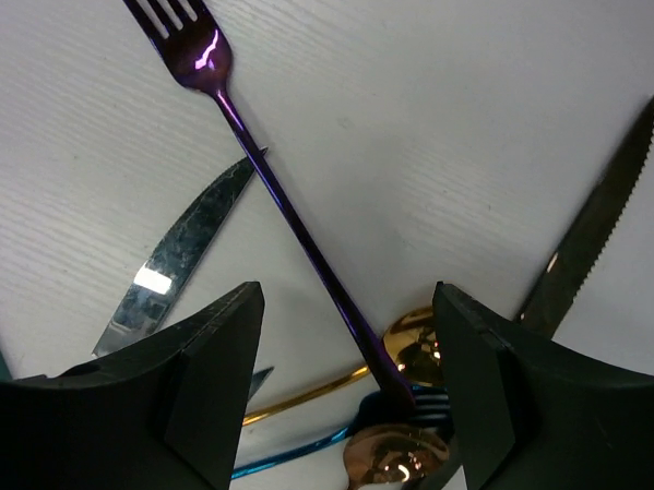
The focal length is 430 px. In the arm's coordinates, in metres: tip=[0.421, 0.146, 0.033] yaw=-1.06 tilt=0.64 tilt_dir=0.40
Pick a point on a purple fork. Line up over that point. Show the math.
Purple fork: pixel (273, 184)
Where the gripper would land: (341, 268)
Gap right in the picture ≈ -0.025 m
Gap up in the picture ≈ 0.035 m
Picture right, in the arm's axes = (cos(yaw), sin(yaw)) = (cos(-1.06), sin(-1.06)) = (0.489, -0.872)
Picture up, in the arm's axes = (-sin(yaw), cos(yaw)) = (0.872, 0.489)
Move = gap right × picture right + gap up × picture up = -0.025 × (0.489, -0.872) + 0.035 × (0.872, 0.489) = (0.018, 0.039) m
Goal = tip + move = (0.421, 0.146) + (0.018, 0.039) = (0.439, 0.185) m
Distance to move = √(0.018² + 0.039²) = 0.043 m
Lined up to begin with (within 0.02 m)? 0.043 ≥ 0.02, so no
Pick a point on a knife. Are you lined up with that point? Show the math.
Knife: pixel (601, 212)
Where the gripper would land: (341, 268)
Gap right in the picture ≈ 0.106 m
Gap up in the picture ≈ 0.021 m
Picture right, in the arm's axes = (cos(yaw), sin(yaw)) = (cos(-1.06), sin(-1.06)) = (0.489, -0.872)
Picture up, in the arm's axes = (-sin(yaw), cos(yaw)) = (0.872, 0.489)
Move = gap right × picture right + gap up × picture up = 0.106 × (0.489, -0.872) + 0.021 × (0.872, 0.489) = (0.070, -0.082) m
Goal = tip + move = (0.421, 0.146) + (0.070, -0.082) = (0.491, 0.064) m
Distance to move = √(0.070² + (-0.082)²) = 0.108 m
Lined up (within 0.02 m)? 0.108 ≥ 0.02, so no
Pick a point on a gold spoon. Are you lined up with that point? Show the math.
Gold spoon: pixel (409, 337)
Where the gripper would land: (341, 268)
Gap right in the picture ≈ 0.027 m
Gap up in the picture ≈ -0.029 m
Picture right, in the arm's axes = (cos(yaw), sin(yaw)) = (cos(-1.06), sin(-1.06)) = (0.489, -0.872)
Picture up, in the arm's axes = (-sin(yaw), cos(yaw)) = (0.872, 0.489)
Move = gap right × picture right + gap up × picture up = 0.027 × (0.489, -0.872) + (-0.029) × (0.872, 0.489) = (-0.012, -0.038) m
Goal = tip + move = (0.421, 0.146) + (-0.012, -0.038) = (0.409, 0.108) m
Distance to move = √((-0.012)² + (-0.038)²) = 0.040 m
Lined up (within 0.02 m)? 0.040 ≥ 0.02, so no
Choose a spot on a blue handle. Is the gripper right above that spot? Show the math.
Blue handle: pixel (284, 457)
Where the gripper would land: (341, 268)
Gap right in the picture ≈ -0.028 m
Gap up in the picture ≈ -0.090 m
Picture right, in the arm's axes = (cos(yaw), sin(yaw)) = (cos(-1.06), sin(-1.06)) = (0.489, -0.872)
Picture up, in the arm's axes = (-sin(yaw), cos(yaw)) = (0.872, 0.489)
Move = gap right × picture right + gap up × picture up = -0.028 × (0.489, -0.872) + (-0.090) × (0.872, 0.489) = (-0.092, -0.020) m
Goal = tip + move = (0.421, 0.146) + (-0.092, -0.020) = (0.329, 0.126) m
Distance to move = √((-0.092)² + (-0.020)²) = 0.094 m
Lined up (within 0.02 m)? 0.094 ≥ 0.02, so no
